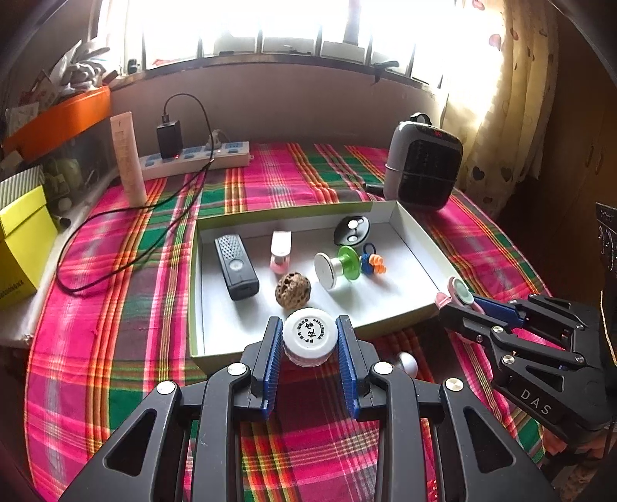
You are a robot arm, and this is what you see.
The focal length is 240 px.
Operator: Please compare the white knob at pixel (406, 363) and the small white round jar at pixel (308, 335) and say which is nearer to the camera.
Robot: The small white round jar is closer.
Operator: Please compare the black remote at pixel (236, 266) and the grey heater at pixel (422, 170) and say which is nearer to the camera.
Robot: The black remote is closer.
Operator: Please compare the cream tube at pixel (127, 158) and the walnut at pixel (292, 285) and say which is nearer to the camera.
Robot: The walnut is closer.
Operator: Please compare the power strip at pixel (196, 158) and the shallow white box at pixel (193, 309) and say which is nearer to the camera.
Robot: The shallow white box is closer.
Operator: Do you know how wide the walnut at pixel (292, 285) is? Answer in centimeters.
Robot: I'd put it at 3.1 cm.
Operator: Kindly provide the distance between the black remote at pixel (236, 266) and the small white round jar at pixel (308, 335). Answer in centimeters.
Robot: It comes to 11.3 cm.
